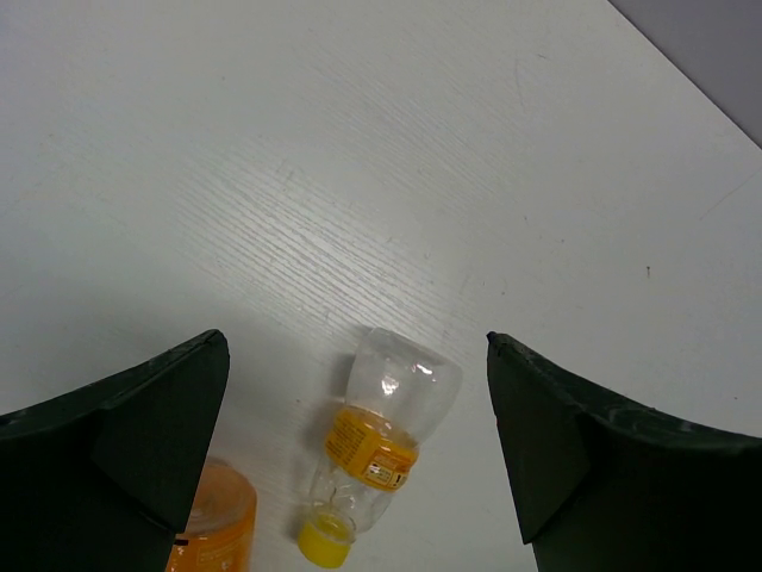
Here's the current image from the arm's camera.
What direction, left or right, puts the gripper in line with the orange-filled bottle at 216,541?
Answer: It's left for the orange-filled bottle at 216,541.
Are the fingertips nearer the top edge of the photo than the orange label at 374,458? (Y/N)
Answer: Y.
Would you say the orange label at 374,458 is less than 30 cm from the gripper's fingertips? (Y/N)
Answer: Y
